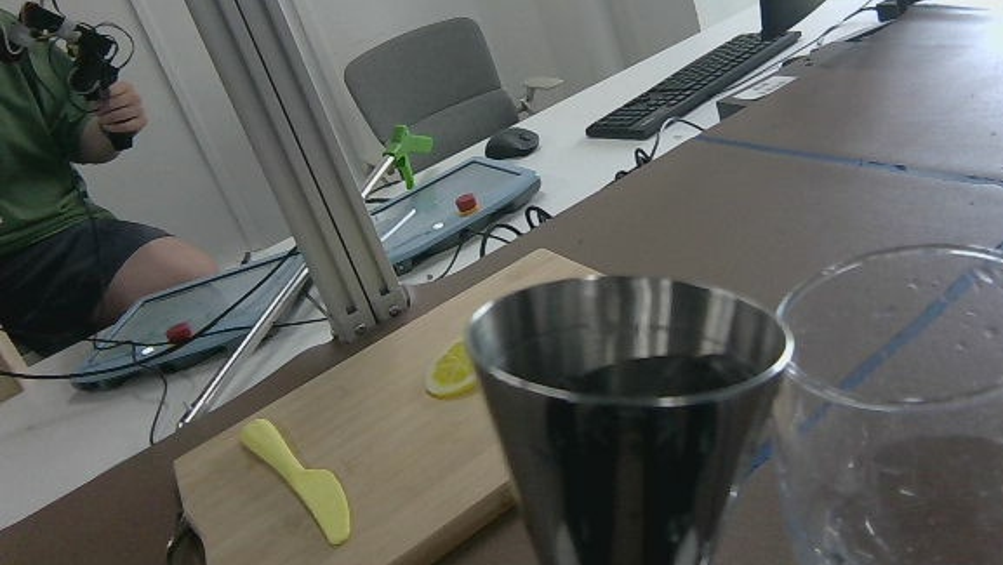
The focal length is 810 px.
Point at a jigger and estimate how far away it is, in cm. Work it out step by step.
Position in the image: (626, 458)
Edges: (496, 434), (760, 434)
Span in pixels = 760 - 496 = 264 px
True span ≈ 5.5 cm
Distance = focal length * true span / span in pixels = 810 * 5.5 / 264 = 16.9 cm
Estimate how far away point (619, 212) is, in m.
0.786
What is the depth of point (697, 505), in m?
0.162
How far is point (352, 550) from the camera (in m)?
0.445
